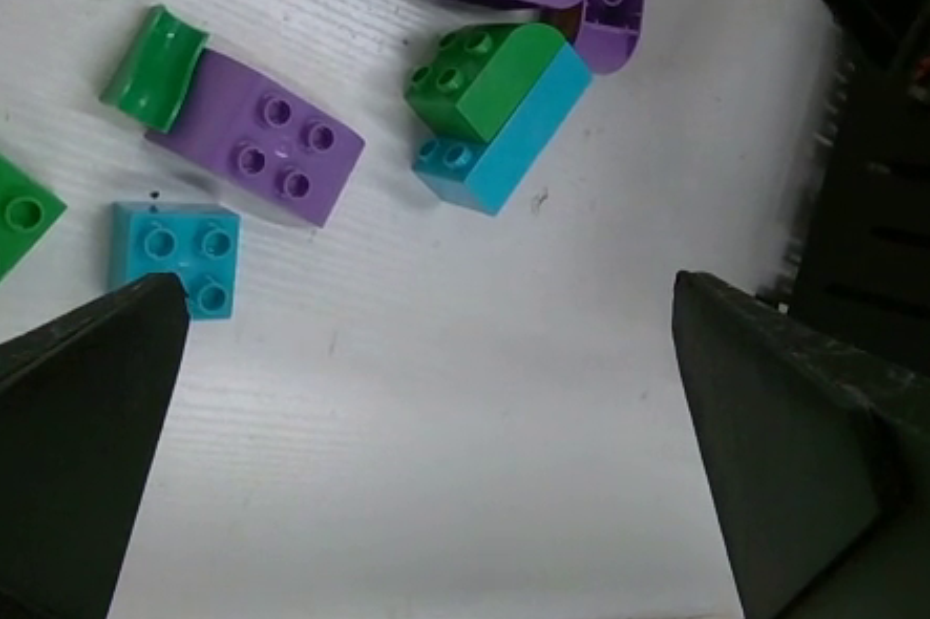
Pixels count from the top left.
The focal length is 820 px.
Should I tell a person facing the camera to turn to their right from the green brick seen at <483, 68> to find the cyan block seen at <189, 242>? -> Yes.
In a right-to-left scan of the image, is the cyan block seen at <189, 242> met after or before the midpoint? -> After.
